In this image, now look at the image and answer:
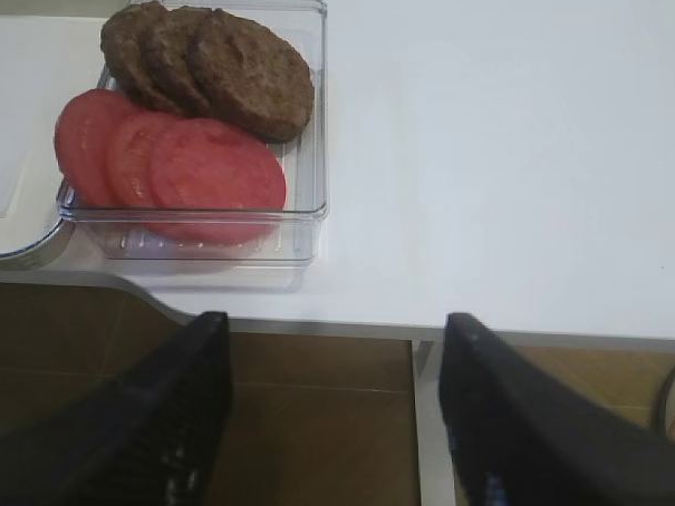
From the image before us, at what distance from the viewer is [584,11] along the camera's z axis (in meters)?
0.47

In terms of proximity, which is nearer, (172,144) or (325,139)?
(172,144)

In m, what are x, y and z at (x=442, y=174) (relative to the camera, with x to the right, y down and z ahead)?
(0.069, -0.052, 0.357)

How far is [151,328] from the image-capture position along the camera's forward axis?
116.0 cm

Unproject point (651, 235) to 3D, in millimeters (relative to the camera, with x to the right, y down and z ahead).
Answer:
(192, -11, 335)

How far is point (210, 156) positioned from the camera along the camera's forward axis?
0.31m

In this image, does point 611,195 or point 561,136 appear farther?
point 561,136

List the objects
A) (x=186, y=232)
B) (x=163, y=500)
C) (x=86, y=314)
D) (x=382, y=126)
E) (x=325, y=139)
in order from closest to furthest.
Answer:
(x=163, y=500)
(x=186, y=232)
(x=325, y=139)
(x=382, y=126)
(x=86, y=314)

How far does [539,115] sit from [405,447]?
2.651 feet

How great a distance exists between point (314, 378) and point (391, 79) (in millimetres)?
817

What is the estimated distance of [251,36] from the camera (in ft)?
1.18

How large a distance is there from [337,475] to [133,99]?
0.87 meters

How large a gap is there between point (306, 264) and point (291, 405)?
83.5 centimetres

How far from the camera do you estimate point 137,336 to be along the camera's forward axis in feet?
3.77

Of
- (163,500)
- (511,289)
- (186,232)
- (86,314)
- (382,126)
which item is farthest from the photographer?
(86,314)

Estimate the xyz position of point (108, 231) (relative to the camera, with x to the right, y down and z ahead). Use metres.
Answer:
(-0.121, -0.012, 0.289)

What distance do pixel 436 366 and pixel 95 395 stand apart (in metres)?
1.01

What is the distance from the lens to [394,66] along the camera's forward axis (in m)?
0.42

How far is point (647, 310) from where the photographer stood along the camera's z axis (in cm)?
30.6

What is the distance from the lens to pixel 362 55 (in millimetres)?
423

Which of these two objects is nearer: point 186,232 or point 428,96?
point 186,232

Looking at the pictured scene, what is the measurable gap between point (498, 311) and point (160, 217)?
18.6 cm

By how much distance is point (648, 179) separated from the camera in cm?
36.1
